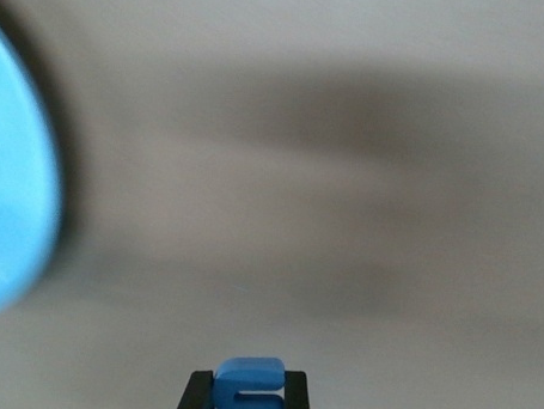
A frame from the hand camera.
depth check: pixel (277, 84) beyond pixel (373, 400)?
no
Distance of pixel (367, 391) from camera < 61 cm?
yes
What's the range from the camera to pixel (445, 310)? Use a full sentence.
Along the camera's viewing axis, pixel (445, 310) is 23.0 cm out.
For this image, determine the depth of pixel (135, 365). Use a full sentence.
Measured from the camera, pixel (135, 365) is 27.4 cm away.
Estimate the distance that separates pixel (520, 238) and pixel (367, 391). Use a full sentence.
The Euclidean distance from pixel (520, 238) to pixel (367, 391) measures 11.8 cm.
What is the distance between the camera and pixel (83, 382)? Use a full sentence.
Pixel (83, 382) has a depth from the camera of 28.6 cm.
